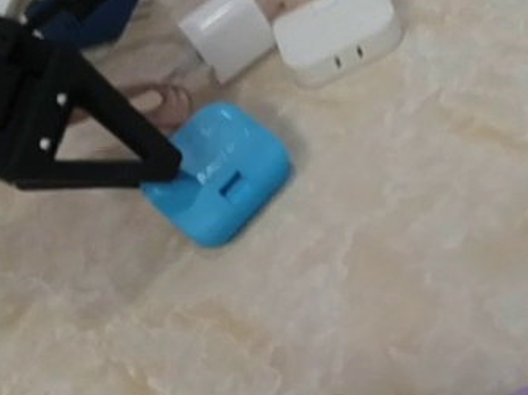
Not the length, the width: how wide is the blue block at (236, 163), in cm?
6.4
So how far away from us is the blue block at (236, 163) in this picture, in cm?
38.6
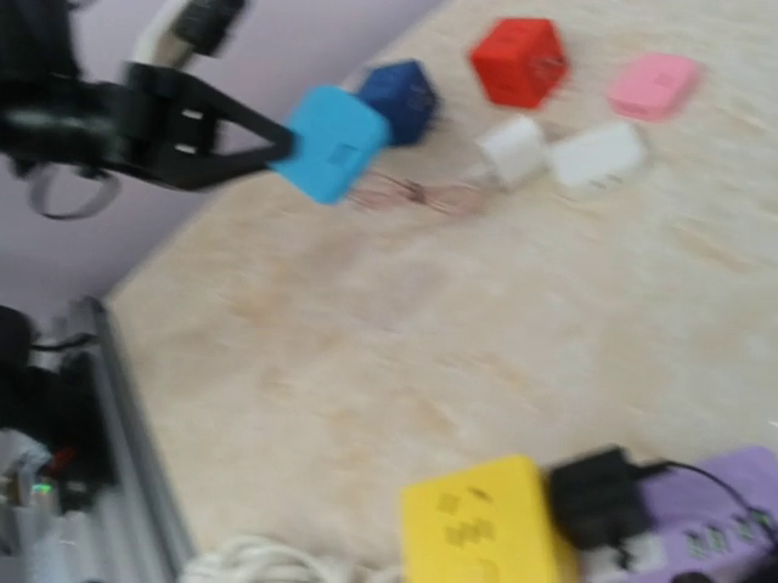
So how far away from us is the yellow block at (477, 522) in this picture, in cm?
23.3
